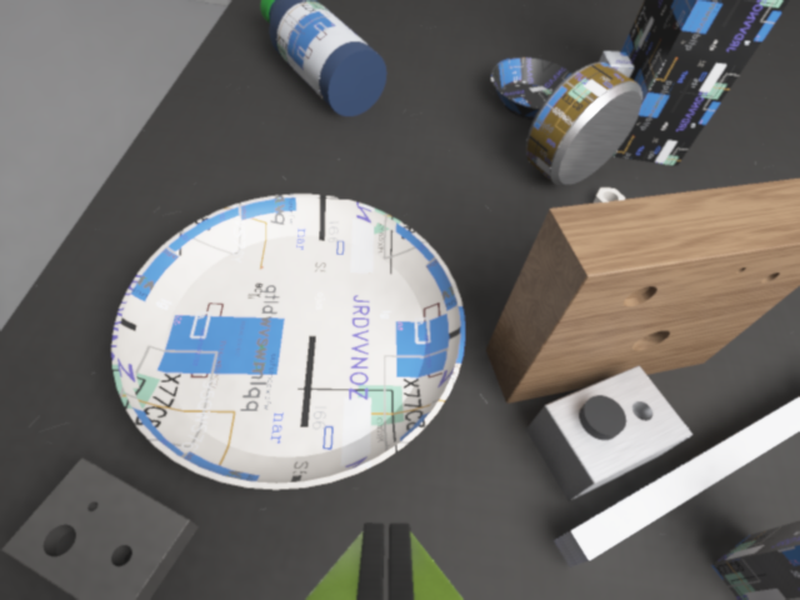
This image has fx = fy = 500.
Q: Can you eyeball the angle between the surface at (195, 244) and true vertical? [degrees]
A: 44
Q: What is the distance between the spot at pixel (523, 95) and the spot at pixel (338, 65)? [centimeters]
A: 18
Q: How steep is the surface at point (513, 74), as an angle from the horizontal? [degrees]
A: 54
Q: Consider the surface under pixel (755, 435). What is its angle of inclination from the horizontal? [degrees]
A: 0
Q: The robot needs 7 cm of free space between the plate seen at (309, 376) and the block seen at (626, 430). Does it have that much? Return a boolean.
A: false
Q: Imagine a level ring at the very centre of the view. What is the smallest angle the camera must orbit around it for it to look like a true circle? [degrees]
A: 36
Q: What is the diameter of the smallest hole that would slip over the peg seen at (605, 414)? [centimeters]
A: 2
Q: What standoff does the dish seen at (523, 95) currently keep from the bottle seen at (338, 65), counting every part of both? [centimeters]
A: 9
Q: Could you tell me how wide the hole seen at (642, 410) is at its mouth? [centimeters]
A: 1
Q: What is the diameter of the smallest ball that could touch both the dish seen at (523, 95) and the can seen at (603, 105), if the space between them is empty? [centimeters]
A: 3
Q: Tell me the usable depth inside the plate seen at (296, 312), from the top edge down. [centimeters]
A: 2
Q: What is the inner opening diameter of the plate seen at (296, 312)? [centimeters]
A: 19
